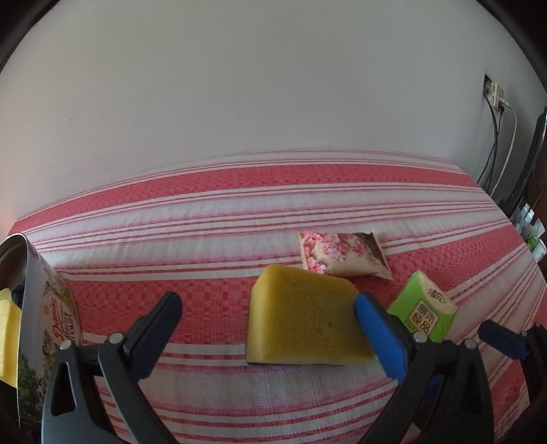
Query: I want to know how far the striped tabletop located at 205,212 is from the chunky yellow sponge located at 302,323.
A. 11 centimetres
B. 15 centimetres
C. 22 centimetres
Result: B
Query: How far away from the viewer does pixel 365,108 sit?
A. 26 centimetres
B. 49 centimetres
Result: A
Query: Ranking the chunky yellow sponge located at 302,323 and pixel 407,187 by distance from the camera, which comes out farther?
A. the chunky yellow sponge located at 302,323
B. pixel 407,187
Result: B
Query: Where along the depth axis is the striped tabletop located at 205,212, counting from the camera?
A. 12 centimetres
B. 20 centimetres
Result: B
Query: How far into the scene is pixel 194,148, counting from the camera?
A. 27 centimetres
B. 16 centimetres
C. 9 centimetres
Result: A
